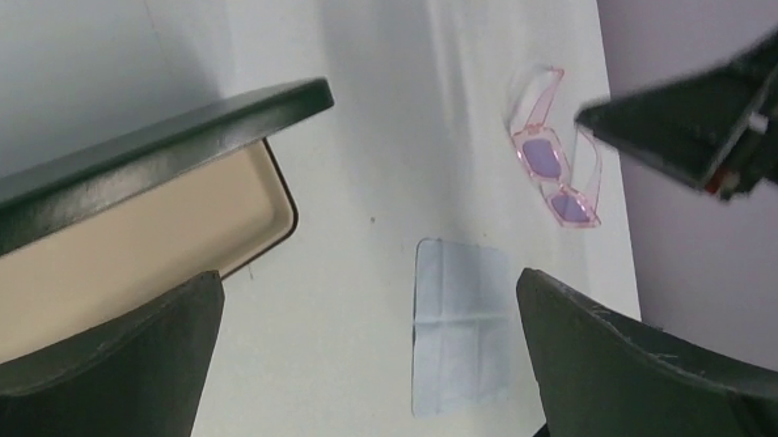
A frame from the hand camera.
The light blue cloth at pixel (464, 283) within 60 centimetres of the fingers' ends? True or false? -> True
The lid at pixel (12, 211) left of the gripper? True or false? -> True
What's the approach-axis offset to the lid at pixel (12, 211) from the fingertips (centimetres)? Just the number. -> 0.7
